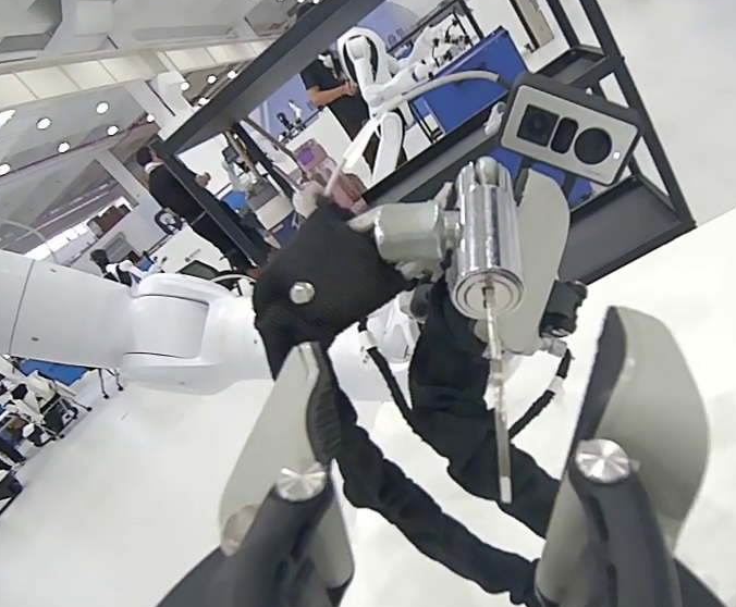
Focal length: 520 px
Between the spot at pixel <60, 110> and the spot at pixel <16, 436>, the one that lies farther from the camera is the spot at pixel <60, 110>.
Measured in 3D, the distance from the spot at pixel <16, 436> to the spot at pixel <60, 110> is 3.41 meters.
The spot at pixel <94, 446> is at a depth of 4.52 meters.
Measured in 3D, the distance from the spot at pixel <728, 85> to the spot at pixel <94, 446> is 5.08 meters.
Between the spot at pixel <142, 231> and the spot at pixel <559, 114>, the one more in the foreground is the spot at pixel <559, 114>.
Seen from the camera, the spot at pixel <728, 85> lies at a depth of 2.31 meters.
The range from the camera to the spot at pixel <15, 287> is 0.45 meters.
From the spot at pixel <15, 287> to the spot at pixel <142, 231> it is 5.72 meters.
